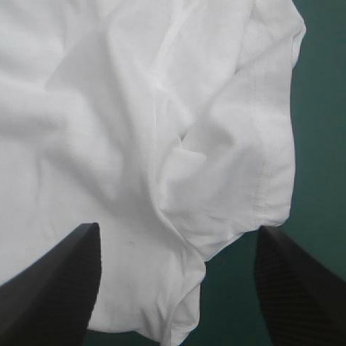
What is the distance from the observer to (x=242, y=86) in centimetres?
22.7

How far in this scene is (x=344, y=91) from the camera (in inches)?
9.18

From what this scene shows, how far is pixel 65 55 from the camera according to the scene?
0.253m

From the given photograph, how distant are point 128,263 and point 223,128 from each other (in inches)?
4.44

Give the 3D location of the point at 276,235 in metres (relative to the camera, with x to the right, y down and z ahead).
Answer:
(0.032, 0.019, 0.111)

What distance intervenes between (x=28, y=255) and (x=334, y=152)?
222 millimetres

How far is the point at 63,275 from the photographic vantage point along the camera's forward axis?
0.289 feet

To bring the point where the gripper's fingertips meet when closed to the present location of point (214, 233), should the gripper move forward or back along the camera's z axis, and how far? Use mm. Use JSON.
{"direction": "forward", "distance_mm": 116}

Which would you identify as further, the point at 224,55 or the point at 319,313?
the point at 224,55

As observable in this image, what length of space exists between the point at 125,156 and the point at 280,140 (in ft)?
0.342

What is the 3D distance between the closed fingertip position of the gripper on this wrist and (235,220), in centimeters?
12.0

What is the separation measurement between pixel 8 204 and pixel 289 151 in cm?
19.9

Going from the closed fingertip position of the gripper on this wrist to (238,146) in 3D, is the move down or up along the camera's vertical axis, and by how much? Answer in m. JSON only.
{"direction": "up", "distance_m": 0.043}

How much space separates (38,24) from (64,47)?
1.01 inches

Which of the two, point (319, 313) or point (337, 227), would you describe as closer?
point (319, 313)

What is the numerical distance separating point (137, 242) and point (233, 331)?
0.295ft

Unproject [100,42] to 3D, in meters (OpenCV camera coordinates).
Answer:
(-0.050, -0.091, 0.245)

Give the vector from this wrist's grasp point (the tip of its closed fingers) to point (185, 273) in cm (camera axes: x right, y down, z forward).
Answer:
(0.7, 4.0, 11.8)

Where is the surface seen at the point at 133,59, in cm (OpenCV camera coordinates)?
(-2.7, -7.8, 24.2)

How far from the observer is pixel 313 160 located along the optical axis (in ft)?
0.782

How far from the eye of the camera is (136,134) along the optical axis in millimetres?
243

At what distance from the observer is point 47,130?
0.255 metres

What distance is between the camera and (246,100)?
0.744 ft

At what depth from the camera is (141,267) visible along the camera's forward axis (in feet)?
0.813

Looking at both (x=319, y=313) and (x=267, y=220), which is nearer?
(x=319, y=313)
